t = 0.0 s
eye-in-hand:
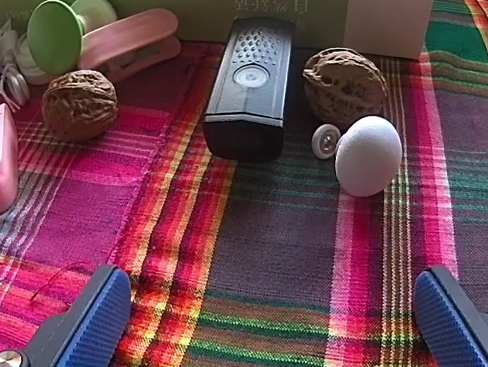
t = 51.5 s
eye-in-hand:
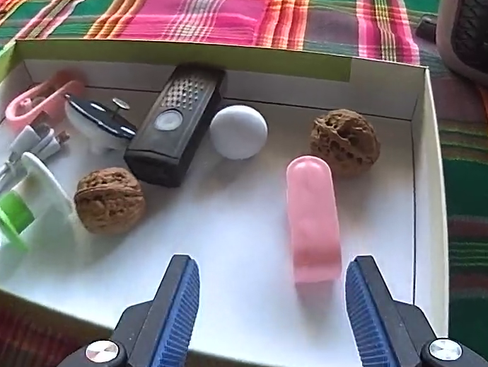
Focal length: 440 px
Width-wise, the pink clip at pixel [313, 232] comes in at 18 millimetres.
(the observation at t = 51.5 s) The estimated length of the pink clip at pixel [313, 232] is 48 millimetres.
